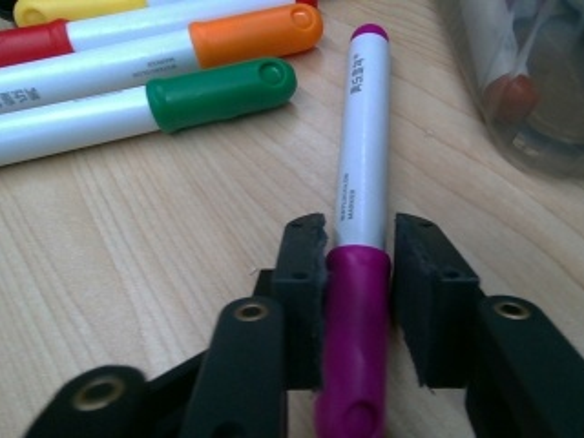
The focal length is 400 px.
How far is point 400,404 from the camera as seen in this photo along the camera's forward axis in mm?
96

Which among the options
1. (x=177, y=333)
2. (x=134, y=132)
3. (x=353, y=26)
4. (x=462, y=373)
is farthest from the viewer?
(x=353, y=26)

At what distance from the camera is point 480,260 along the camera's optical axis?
0.111 meters

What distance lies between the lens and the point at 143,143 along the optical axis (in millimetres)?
139

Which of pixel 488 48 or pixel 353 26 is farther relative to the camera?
pixel 353 26

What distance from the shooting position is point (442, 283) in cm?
6.5

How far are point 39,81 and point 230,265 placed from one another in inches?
3.54

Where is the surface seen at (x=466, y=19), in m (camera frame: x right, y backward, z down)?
(0.062, -0.135, -0.071)

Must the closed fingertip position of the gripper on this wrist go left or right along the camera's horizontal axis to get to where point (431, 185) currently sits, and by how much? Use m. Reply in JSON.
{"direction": "right", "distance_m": 0.026}

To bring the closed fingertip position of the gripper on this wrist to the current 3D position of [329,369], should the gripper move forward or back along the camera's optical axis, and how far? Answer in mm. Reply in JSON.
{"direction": "back", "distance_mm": 35}

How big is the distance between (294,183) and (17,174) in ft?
0.297

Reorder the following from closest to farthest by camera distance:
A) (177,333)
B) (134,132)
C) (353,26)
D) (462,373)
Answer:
(462,373) → (177,333) → (134,132) → (353,26)

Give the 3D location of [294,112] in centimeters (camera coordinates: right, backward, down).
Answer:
(0.1, -14.0, -3.8)

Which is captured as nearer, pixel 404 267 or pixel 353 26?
pixel 404 267

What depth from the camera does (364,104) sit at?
0.361ft

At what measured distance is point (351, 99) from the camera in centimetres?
11.6

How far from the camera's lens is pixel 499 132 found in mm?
123

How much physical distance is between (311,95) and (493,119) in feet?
0.206

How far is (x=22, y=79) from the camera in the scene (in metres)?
0.137

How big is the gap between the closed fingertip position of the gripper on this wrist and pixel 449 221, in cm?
3.1

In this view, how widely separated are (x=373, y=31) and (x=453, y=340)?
11.1cm

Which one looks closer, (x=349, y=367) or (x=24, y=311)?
(x=349, y=367)

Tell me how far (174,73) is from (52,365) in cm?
9.7

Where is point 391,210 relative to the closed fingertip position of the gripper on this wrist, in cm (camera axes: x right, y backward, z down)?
(1.2, -0.7, -0.9)

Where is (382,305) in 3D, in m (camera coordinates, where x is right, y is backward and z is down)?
(0.019, -0.082, 0.018)

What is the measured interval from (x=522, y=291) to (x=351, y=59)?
9.2cm

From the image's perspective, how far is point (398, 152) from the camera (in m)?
0.130
